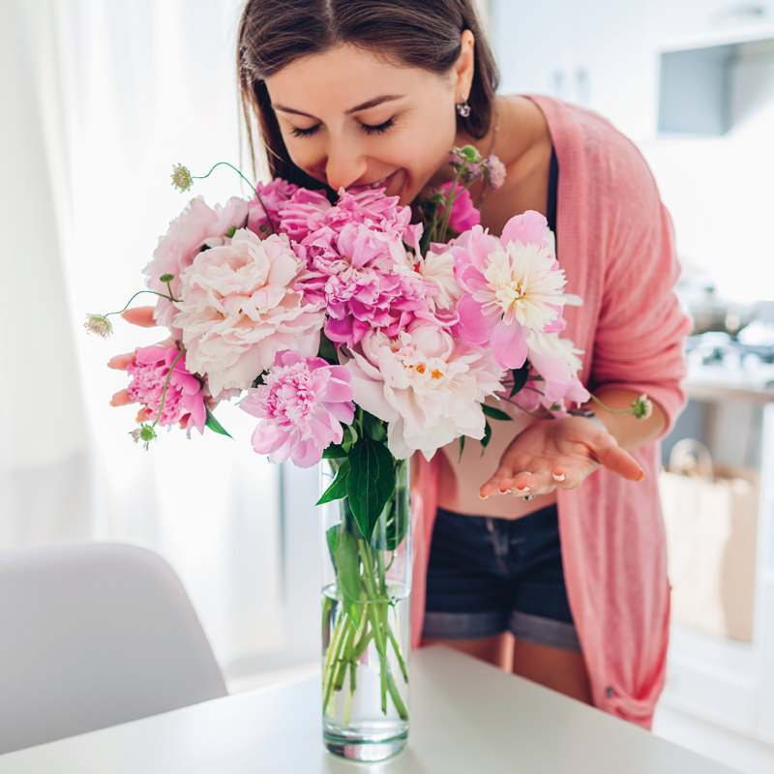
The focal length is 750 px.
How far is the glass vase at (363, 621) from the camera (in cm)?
69.4
